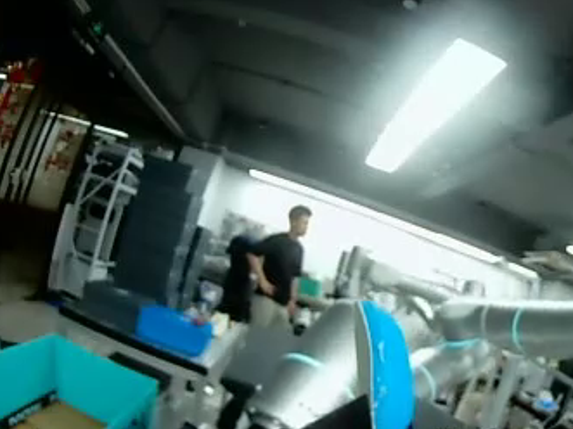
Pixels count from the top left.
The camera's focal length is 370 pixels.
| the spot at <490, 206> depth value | 474 cm |
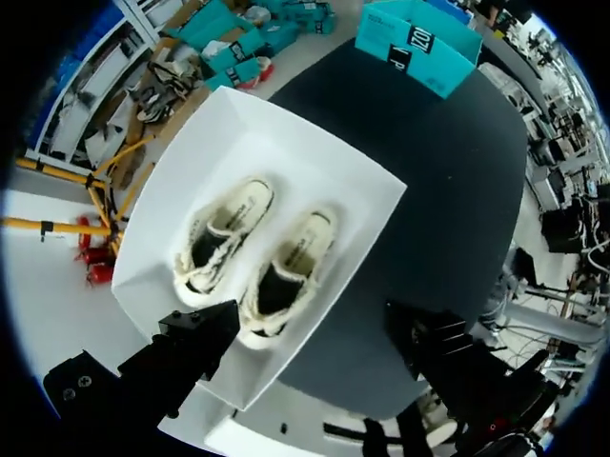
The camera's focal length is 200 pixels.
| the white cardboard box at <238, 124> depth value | 32 cm |
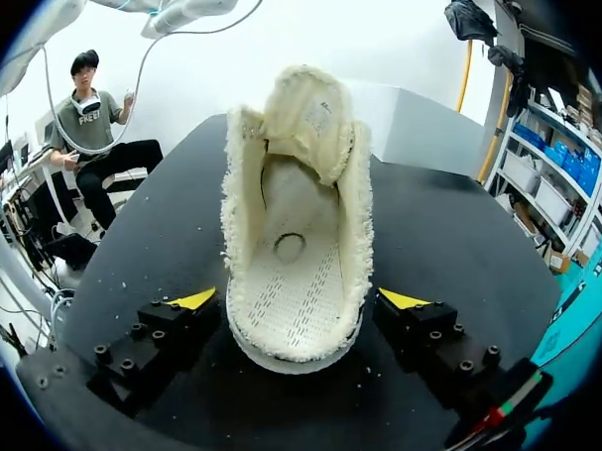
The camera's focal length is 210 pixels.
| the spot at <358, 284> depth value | 9 cm |
